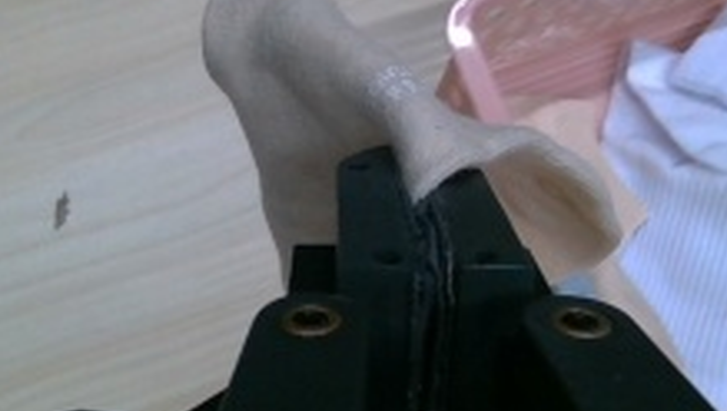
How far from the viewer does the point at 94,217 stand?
310 millimetres

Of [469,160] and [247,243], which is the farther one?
[247,243]

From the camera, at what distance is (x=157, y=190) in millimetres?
317

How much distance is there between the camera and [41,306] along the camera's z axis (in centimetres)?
29.8

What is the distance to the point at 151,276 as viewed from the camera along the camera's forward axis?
30.7cm

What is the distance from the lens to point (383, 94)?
0.120m

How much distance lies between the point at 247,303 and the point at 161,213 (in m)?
0.055

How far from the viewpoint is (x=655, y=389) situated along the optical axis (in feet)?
0.214

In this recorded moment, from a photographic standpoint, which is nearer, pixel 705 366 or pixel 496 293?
pixel 496 293

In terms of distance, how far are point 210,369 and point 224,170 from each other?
0.087 meters

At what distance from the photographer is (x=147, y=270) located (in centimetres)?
30.7

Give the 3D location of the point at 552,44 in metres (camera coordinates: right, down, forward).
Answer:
(0.088, -0.075, 0.334)

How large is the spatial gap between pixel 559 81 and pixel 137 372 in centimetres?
23.4

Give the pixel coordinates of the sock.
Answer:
(326, 91)

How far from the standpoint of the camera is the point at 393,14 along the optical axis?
1.160ft

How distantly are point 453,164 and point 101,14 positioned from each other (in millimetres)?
280

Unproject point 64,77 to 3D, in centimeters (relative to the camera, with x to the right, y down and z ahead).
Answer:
(-13.8, -5.9, 32.5)

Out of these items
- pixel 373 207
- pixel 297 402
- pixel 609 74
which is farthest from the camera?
pixel 609 74
